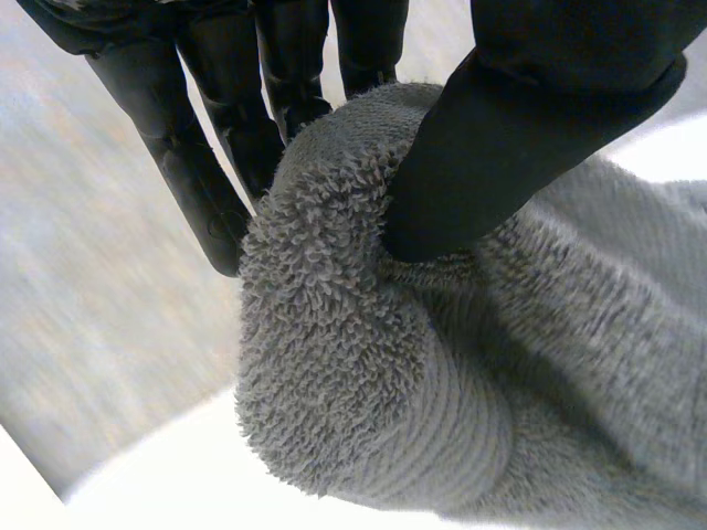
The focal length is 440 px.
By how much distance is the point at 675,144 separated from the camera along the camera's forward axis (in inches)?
29.36

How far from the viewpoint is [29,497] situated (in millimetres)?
549

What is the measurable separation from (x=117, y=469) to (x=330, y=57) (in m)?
0.674

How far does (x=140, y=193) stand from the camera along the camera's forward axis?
0.606 m

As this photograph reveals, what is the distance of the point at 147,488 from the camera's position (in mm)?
522

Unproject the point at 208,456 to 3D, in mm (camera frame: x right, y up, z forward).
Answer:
(-174, -224, 514)

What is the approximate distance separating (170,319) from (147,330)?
1.38 inches

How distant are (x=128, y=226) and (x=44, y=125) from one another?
0.540ft

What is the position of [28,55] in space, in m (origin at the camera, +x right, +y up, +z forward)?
(-0.422, 0.276, 0.556)

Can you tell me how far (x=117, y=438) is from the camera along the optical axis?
0.624 m

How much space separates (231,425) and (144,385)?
0.545 ft

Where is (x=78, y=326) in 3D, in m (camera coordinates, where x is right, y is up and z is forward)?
(-0.384, -0.080, 0.600)

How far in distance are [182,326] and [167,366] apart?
0.205 ft

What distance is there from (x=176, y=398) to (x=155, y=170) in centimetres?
33.3

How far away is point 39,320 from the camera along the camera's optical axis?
58.6cm

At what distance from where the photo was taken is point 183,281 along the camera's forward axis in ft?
2.071

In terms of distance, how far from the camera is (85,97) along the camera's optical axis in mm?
578

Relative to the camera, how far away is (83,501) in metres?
0.556
